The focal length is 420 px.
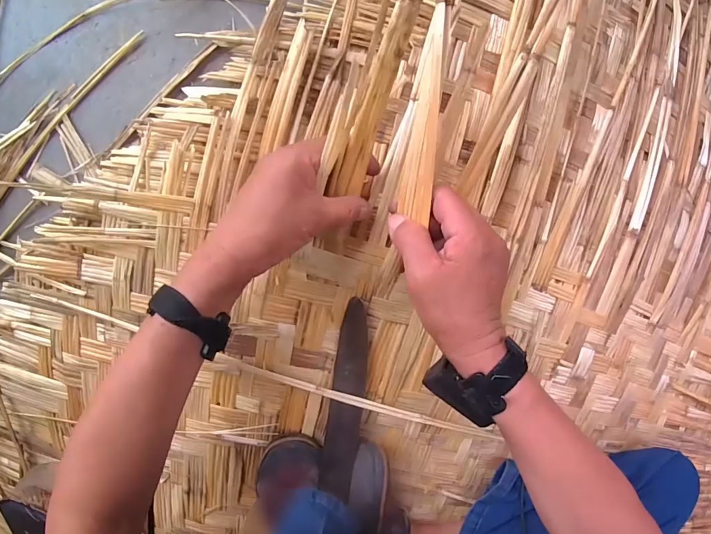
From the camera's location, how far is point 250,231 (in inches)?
10.81

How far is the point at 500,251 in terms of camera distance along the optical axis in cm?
29.1

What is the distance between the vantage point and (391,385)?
16.28 inches

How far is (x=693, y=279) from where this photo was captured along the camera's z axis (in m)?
0.412

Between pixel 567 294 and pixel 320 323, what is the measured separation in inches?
10.49

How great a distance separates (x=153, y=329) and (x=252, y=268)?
0.079m

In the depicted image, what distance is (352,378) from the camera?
39.5 cm

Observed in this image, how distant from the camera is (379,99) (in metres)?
0.297

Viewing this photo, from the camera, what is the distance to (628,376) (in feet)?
1.452

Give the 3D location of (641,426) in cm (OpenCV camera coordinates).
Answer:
(41.7, 21.8, 46.7)

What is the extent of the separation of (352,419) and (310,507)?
0.409ft

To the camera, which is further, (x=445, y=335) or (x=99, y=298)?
(x=99, y=298)

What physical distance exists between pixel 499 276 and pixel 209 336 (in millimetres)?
211

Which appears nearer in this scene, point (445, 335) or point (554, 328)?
point (445, 335)

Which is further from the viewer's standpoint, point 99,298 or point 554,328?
point 554,328

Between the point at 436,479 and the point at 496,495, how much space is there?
0.078 meters

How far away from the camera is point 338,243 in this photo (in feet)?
1.183

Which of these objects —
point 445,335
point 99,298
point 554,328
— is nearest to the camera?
point 445,335

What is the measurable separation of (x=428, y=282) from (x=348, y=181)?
11.0 cm

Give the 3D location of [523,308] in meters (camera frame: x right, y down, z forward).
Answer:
(0.176, 0.040, 0.411)

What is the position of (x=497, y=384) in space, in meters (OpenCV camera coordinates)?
(0.101, 0.082, 0.275)

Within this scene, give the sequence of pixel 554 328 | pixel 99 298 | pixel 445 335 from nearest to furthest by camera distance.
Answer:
pixel 445 335
pixel 99 298
pixel 554 328

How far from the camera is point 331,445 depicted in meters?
0.399
